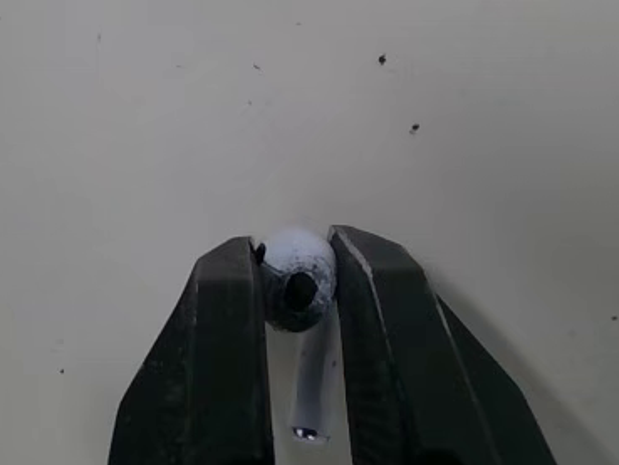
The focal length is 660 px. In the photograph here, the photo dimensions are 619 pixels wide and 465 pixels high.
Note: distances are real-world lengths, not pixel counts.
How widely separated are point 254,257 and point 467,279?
36 millimetres

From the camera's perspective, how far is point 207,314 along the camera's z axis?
74mm

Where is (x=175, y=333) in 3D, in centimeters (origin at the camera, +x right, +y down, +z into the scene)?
(-1.5, 1.2, 7.5)

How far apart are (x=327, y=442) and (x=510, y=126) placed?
0.057 m

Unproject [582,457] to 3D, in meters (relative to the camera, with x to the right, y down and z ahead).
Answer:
(0.039, 0.033, 0.101)

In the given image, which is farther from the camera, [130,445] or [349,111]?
[349,111]

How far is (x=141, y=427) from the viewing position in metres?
0.065

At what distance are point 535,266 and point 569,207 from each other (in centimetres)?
1.0

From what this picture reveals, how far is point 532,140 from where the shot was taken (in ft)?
0.346

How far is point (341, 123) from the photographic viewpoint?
0.111m

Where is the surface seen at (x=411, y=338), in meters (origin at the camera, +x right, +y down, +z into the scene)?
(0.011, 0.011, 0.073)

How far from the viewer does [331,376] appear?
0.334ft

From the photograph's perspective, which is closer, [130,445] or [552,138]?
[130,445]

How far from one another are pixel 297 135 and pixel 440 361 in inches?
2.09

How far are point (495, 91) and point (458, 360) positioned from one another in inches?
2.05

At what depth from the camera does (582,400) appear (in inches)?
4.01

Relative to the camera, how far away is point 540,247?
0.104 meters

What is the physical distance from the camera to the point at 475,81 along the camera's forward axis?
108 mm

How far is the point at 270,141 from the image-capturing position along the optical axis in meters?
0.113

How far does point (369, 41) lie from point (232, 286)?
0.179 feet
